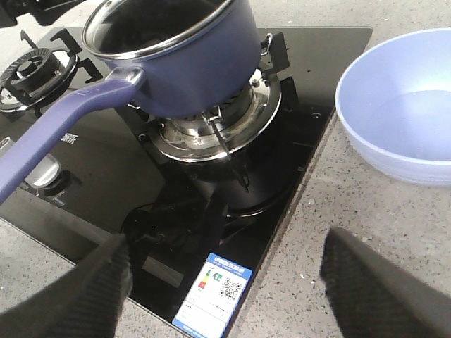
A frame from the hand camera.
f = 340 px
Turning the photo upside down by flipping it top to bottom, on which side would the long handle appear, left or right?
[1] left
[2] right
[1]
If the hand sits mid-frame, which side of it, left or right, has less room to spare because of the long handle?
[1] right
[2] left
[2]
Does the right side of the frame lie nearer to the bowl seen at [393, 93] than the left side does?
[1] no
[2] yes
[2]
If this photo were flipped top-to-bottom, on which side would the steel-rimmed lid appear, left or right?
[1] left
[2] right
[1]
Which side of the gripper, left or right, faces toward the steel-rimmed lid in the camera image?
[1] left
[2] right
[1]
